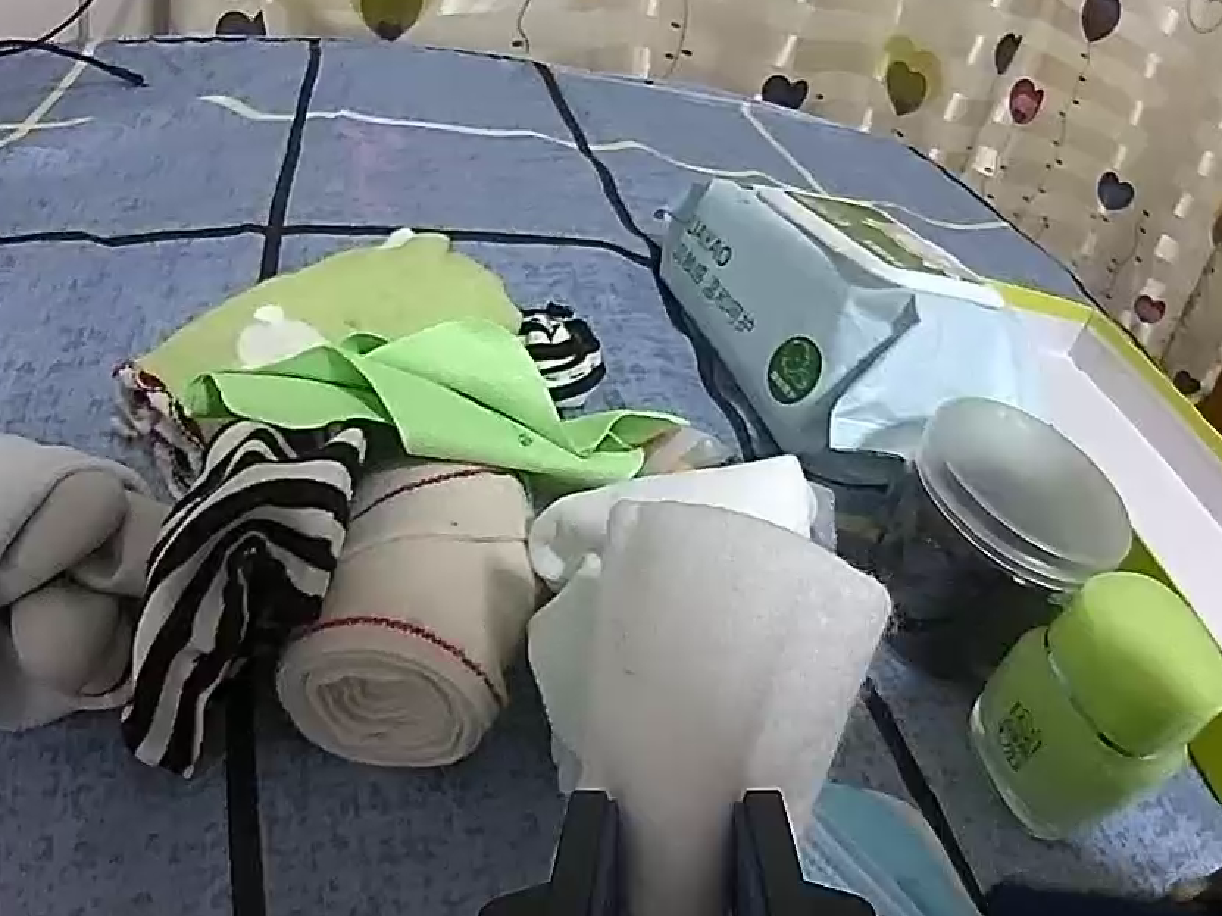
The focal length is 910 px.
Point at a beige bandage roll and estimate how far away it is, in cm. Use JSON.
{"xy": [415, 647], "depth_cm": 16.1}
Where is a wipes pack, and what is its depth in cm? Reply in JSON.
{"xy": [790, 309], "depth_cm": 30.2}
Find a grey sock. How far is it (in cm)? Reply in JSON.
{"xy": [9, 572], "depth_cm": 14.1}
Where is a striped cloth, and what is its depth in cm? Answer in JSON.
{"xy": [236, 572], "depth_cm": 14.5}
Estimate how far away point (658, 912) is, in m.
0.12
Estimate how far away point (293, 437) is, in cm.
16.2
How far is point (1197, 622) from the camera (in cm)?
21.8
